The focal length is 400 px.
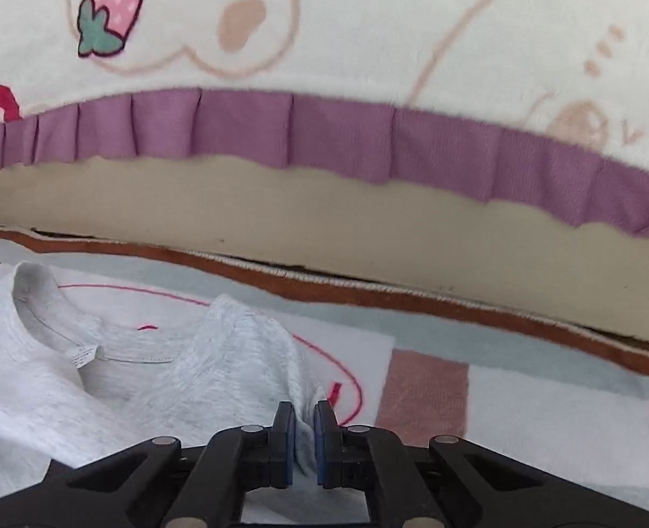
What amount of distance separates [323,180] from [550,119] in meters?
0.137

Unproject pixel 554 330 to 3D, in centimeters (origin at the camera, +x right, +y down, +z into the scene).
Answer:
(15.7, 3.9, 23.9)

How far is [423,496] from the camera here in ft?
0.203

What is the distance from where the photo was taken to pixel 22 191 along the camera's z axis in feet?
1.050

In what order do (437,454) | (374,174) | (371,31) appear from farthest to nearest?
(374,174)
(371,31)
(437,454)

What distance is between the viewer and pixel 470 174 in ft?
0.691

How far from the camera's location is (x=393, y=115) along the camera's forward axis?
0.679 ft

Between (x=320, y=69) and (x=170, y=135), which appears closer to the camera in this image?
(x=320, y=69)

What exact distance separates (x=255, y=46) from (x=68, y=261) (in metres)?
0.236

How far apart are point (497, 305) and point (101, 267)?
11.67 inches

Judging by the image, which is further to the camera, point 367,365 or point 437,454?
point 367,365

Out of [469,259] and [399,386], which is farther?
[469,259]

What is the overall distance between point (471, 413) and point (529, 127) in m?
0.153

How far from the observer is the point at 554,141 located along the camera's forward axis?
18.5cm

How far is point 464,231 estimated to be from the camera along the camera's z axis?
0.233m

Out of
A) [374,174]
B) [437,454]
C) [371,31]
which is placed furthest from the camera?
[374,174]

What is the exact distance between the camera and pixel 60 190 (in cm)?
30.6

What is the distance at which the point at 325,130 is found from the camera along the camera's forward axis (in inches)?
8.75

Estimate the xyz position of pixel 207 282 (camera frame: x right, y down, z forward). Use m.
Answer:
(-0.080, 0.012, 0.268)

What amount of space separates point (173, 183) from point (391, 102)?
0.160 meters

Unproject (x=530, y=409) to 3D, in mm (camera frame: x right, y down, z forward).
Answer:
(112, 74, 187)

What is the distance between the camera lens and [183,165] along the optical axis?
26.1 cm

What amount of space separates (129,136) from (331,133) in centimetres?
14.7
